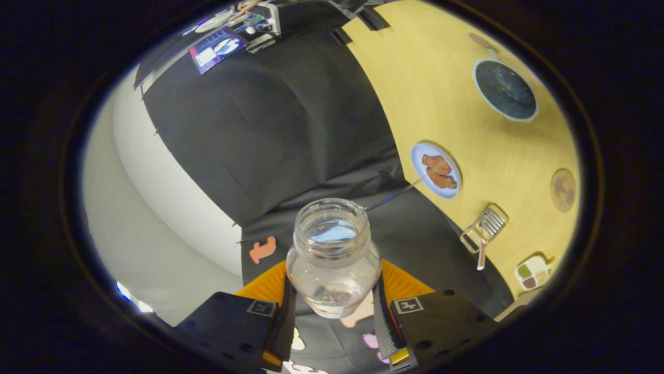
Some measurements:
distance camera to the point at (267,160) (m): 1.082
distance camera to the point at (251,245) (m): 1.244
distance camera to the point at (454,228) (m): 0.574
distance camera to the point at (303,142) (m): 1.029
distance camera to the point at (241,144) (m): 0.949
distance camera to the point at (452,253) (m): 0.525
